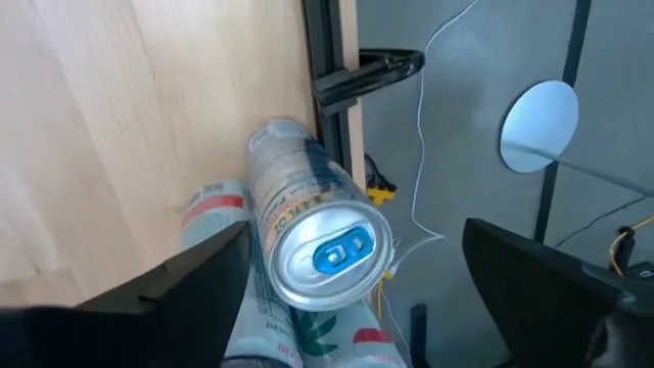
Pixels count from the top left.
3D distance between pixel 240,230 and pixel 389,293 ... 150 cm
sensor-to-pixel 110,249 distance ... 25 cm
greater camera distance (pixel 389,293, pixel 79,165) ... pixel 389,293
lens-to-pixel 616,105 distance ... 142 cm
